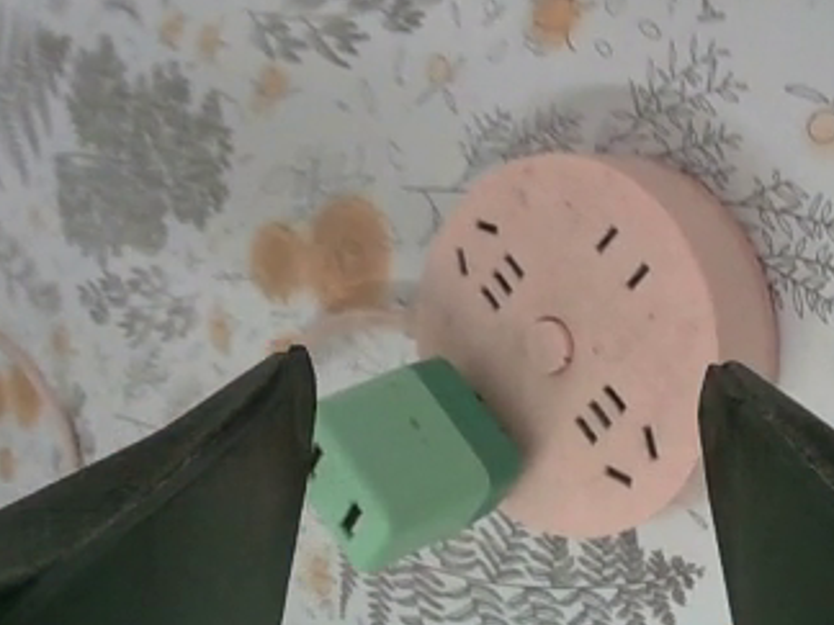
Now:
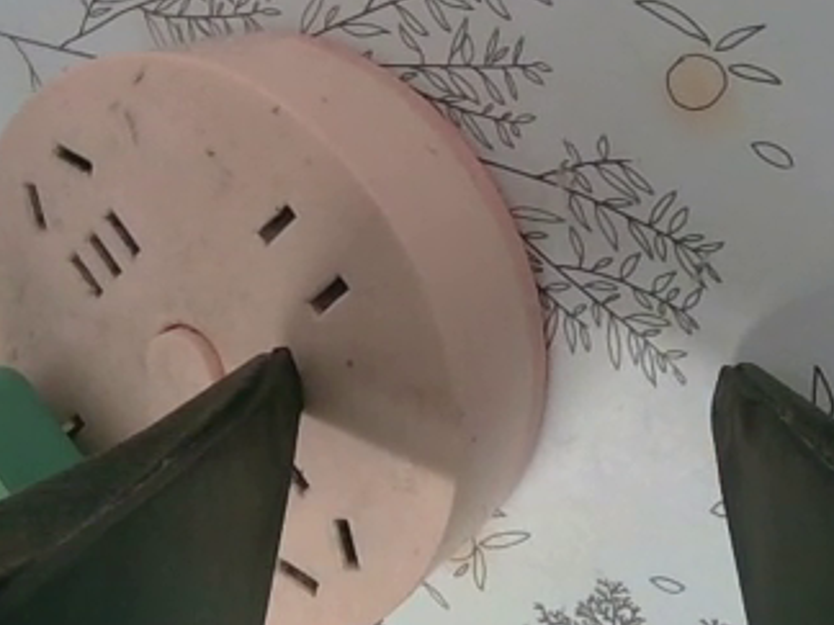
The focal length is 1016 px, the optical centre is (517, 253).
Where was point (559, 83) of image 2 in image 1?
[747, 145]
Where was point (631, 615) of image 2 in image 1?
out of view
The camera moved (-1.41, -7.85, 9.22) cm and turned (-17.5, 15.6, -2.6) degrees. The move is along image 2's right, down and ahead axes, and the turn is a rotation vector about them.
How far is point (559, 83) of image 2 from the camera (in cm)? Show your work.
Same point in image 1: (747, 145)
Lens distortion: small
Without the rotation = (747, 145) rotated by (17.5, -15.6, 2.6) degrees = (484, -180)
Parallax in y = -180 - 83 = -263 px
Pixels from centre = -180 - 253 = -433 px
Depth = (focal length * move down - pixels from centre * move ahead) / parallax = (1016 * (-7.85) - (-433) * 9.22) / (-263) = (-7975.6 - (-3992.26)) / (-263) = -3983.34 / (-263) = 15.1 cm
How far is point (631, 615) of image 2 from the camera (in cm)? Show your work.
Same point in image 1: out of view, so can't triangulate
Depth ≈ 17.1 cm
